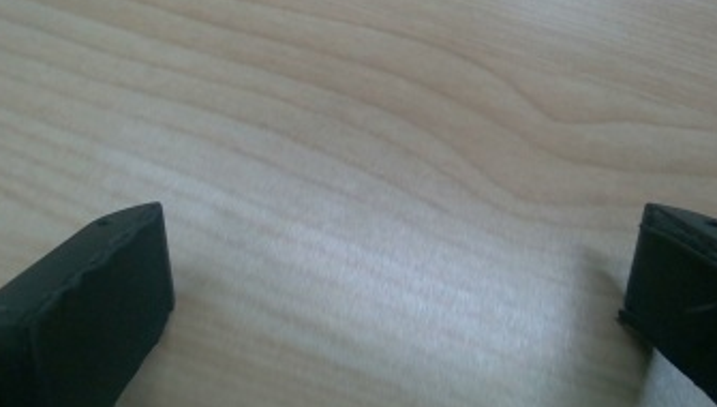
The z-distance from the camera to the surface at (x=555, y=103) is 12cm.
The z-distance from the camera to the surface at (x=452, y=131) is 12cm.
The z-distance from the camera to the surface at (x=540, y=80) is 12cm.
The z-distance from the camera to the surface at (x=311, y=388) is 9cm.
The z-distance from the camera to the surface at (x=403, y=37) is 13cm.
